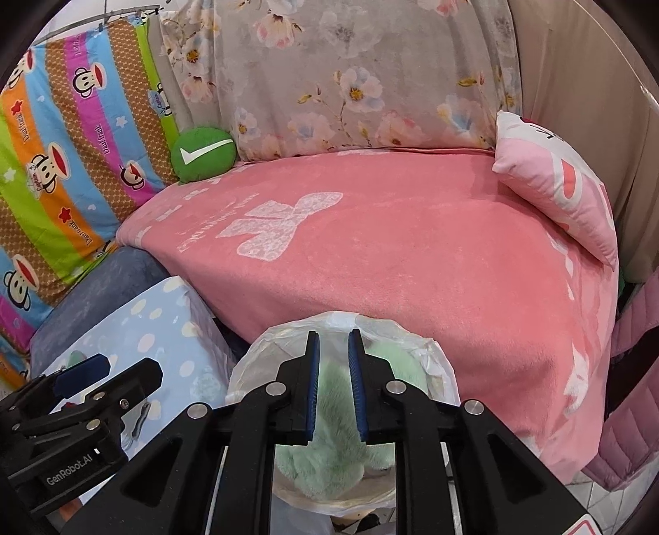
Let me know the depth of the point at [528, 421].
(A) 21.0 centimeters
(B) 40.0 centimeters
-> (A)
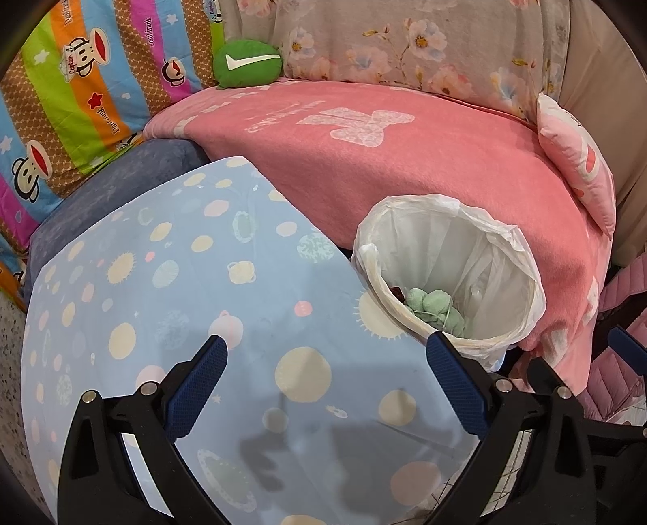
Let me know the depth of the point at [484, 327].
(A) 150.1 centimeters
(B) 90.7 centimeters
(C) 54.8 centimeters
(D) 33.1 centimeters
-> (D)
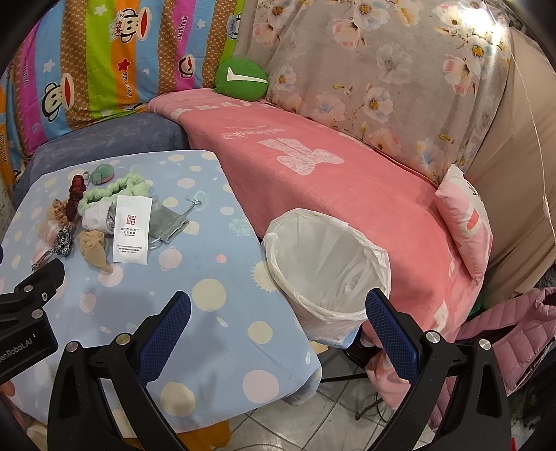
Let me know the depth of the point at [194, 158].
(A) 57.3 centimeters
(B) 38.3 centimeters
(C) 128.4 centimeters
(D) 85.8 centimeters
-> (A)
